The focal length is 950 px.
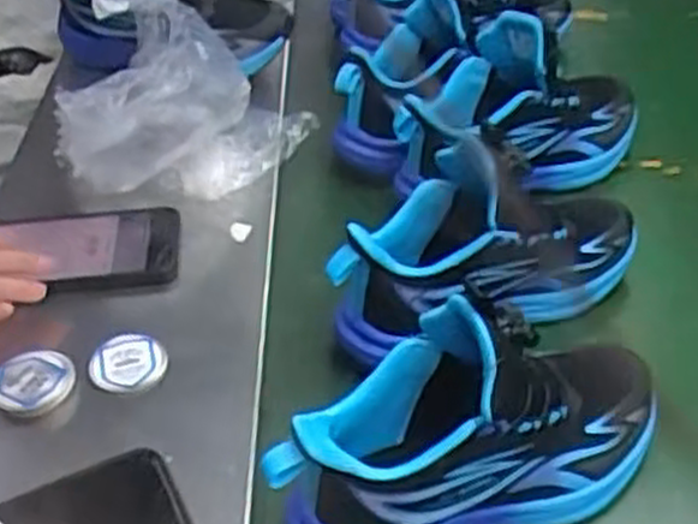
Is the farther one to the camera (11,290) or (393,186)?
(393,186)

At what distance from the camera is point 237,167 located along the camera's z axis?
2.567 ft

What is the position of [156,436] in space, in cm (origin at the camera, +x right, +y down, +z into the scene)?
(-12.0, 10.9, 59.6)

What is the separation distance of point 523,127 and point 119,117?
1.030ft

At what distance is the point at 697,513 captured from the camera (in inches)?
22.24

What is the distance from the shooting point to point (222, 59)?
2.810ft

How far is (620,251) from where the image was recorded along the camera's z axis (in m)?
0.69

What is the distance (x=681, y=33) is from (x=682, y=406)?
569 millimetres

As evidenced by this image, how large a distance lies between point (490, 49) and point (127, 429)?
16.37 inches

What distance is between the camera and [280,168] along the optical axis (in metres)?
0.82

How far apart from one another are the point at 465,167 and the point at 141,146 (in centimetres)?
27.0

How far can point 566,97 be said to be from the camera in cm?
76.6

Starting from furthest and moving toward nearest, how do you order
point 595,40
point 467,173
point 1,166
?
point 1,166 > point 595,40 > point 467,173

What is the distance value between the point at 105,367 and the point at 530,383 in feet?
0.95

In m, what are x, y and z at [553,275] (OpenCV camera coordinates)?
(0.140, 0.009, 0.659)

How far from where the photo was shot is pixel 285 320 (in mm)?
714

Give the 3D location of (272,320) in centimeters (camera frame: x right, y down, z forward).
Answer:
(-5.8, 4.4, 71.6)

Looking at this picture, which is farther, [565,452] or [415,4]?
[415,4]

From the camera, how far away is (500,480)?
0.52 m

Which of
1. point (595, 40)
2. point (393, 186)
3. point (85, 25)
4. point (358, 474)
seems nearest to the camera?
point (358, 474)

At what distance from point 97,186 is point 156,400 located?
9.57 inches

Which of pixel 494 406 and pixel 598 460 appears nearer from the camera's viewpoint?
pixel 494 406

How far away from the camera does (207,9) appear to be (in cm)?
88.9
